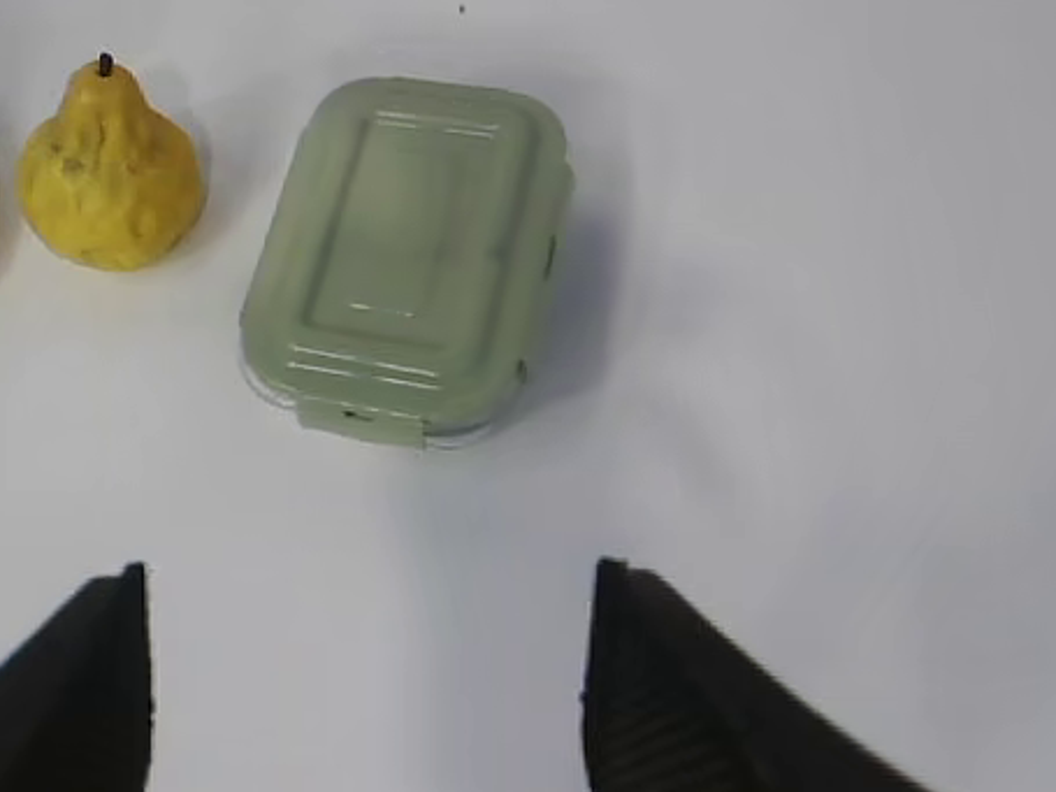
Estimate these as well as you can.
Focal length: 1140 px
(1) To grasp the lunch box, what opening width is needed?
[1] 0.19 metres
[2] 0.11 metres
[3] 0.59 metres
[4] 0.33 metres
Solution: [2]
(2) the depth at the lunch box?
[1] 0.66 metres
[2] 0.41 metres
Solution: [2]
